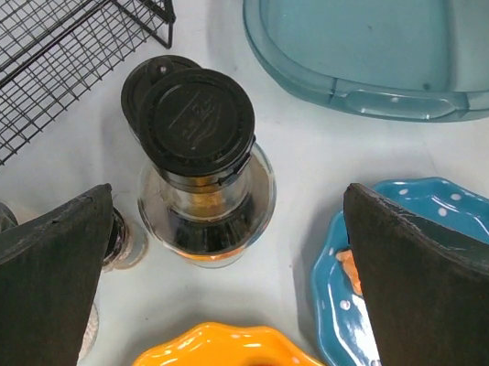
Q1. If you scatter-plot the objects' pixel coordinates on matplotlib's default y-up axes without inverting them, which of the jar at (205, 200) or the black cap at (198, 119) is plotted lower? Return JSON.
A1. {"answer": "the black cap"}

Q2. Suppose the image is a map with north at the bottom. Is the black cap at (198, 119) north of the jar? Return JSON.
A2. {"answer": "no"}

